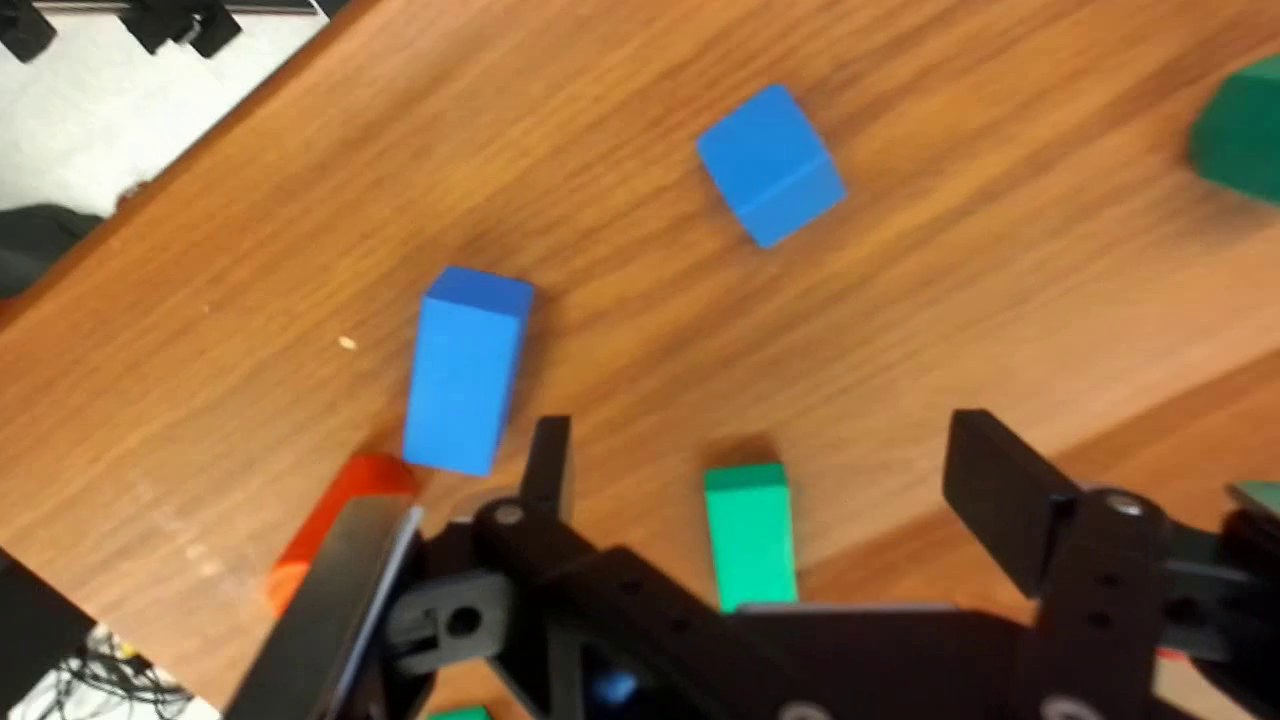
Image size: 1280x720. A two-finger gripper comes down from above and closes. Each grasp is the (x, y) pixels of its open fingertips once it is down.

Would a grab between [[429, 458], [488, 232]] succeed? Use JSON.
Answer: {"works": true}

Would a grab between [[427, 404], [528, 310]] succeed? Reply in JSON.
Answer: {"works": false, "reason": "too_narrow"}

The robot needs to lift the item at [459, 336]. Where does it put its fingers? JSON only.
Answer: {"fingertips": [[398, 340], [552, 377]]}

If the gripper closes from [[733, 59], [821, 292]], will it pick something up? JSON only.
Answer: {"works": false, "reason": "slips"}

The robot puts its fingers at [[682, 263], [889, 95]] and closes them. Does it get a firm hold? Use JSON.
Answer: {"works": true}

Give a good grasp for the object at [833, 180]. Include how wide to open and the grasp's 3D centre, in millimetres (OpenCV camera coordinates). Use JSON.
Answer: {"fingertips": [[699, 222], [852, 118]], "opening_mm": 52, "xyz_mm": [39, -56, 216]}

